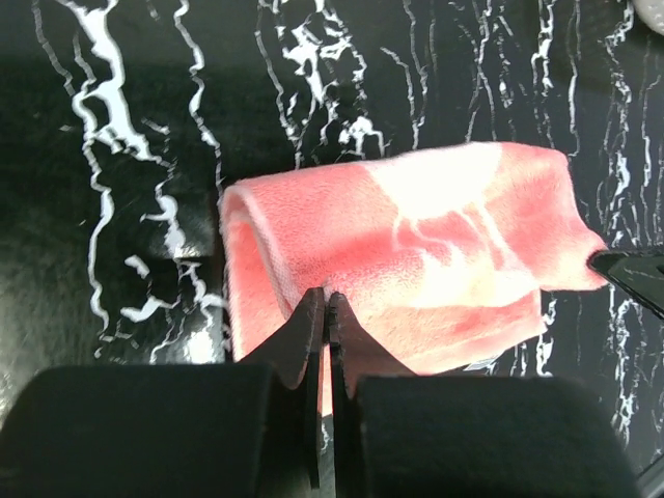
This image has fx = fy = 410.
Prompt: Which of these two is further from the camera: the pinched towel at 415,250, the surface at 327,327?
Response: the pinched towel at 415,250

Prompt: Which of these two is further from the camera: the surface at 206,164, the surface at 340,140?
Response: the surface at 340,140

Prompt: Which of these two is further from the camera: the surface at 383,165, the surface at 298,281?
Response: the surface at 383,165

Prompt: Which of these two is further from the camera: the surface at 6,150, the surface at 606,391?
Response: the surface at 606,391

Prompt: Find the distance between the pinched towel at 415,250 and the surface at 206,164.
Response: 10.8 cm

